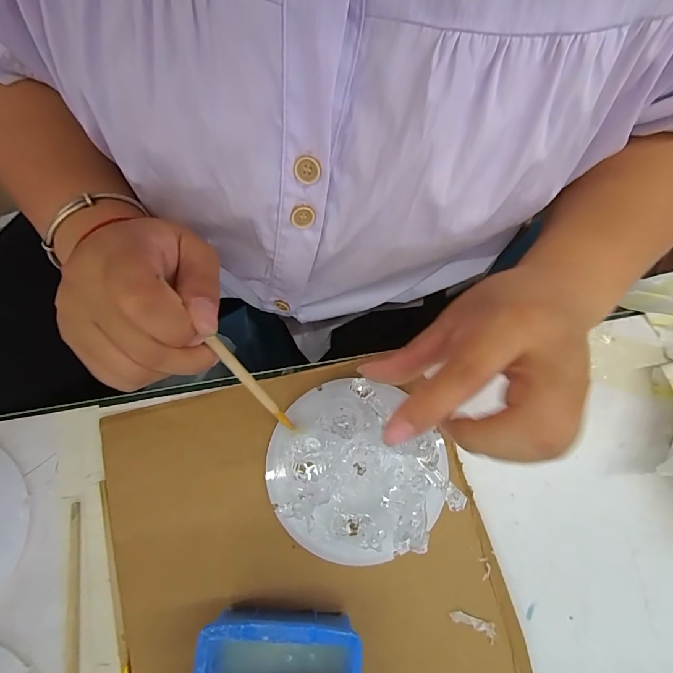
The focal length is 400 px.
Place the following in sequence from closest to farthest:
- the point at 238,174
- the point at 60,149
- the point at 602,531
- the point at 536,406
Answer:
the point at 536,406
the point at 238,174
the point at 60,149
the point at 602,531

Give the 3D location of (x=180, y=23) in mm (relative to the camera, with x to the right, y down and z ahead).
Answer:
(-62, -122, 165)

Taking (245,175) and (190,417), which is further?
(190,417)

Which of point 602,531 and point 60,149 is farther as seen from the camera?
point 602,531

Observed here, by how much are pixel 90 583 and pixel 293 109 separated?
1.097ft

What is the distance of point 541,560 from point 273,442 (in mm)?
213

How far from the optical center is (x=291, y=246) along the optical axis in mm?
238

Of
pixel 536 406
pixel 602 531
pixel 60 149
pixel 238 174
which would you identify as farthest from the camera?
pixel 602 531

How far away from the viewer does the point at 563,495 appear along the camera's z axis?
29.3 cm

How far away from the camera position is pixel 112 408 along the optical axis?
0.978 ft

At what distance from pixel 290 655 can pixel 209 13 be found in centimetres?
34.1

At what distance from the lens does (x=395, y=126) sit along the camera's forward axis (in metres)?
0.19

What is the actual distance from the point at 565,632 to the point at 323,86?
1.200ft

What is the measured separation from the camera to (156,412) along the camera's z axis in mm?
299

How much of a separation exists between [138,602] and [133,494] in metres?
0.07

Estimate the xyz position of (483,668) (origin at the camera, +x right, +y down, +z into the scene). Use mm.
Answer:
(101, 229, 256)

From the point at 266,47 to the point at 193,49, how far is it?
29 millimetres

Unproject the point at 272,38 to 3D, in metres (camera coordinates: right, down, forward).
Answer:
(-0.026, -0.119, 0.171)

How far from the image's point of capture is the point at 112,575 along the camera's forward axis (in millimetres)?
264

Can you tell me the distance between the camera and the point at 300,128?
19.2 cm

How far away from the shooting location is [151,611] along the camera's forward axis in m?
0.26

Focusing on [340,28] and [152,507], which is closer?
[340,28]

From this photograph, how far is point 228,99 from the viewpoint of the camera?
179mm
